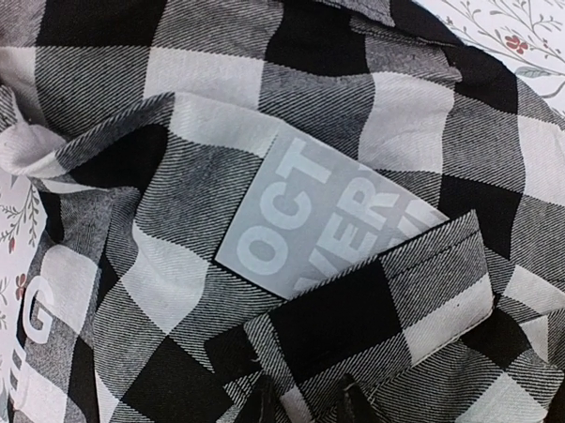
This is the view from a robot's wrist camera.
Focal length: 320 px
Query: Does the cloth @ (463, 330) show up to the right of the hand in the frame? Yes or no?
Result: Yes.
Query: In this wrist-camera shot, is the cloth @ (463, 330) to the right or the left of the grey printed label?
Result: Right.
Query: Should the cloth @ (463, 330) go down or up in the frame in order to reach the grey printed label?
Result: Up.
